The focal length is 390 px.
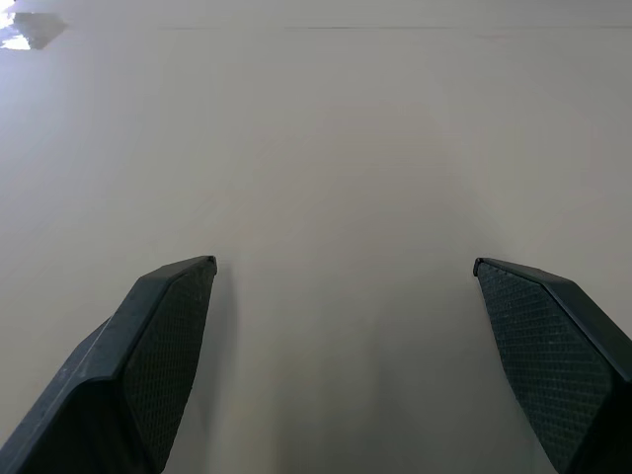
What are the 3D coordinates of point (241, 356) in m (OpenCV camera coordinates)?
(-0.018, 0.029, 0.096)

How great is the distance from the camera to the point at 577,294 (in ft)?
0.232

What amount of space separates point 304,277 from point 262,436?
0.136 ft

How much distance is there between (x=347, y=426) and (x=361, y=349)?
1.8 centimetres

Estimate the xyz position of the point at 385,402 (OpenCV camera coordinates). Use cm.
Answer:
(1.6, 3.7, 8.8)

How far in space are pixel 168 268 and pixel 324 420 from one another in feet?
0.158

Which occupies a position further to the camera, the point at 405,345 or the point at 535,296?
the point at 405,345

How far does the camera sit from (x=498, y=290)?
8.9cm

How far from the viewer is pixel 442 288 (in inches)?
4.14

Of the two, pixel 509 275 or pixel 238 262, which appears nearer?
pixel 509 275

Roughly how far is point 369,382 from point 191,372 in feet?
0.133

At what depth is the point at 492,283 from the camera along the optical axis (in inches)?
3.58

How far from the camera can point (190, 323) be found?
0.079m

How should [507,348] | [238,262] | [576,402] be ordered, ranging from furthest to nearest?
1. [238,262]
2. [507,348]
3. [576,402]

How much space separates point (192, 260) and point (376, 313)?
0.158 ft

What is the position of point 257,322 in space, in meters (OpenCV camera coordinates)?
(-0.015, 0.022, 0.101)

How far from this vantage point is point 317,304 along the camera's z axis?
0.341 ft

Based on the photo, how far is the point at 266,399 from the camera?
89mm

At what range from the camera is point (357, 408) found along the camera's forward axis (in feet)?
0.288

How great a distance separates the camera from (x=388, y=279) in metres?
0.108

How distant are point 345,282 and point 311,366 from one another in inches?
0.98

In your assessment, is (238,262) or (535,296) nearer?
(535,296)

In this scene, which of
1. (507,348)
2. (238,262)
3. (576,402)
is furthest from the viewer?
(238,262)
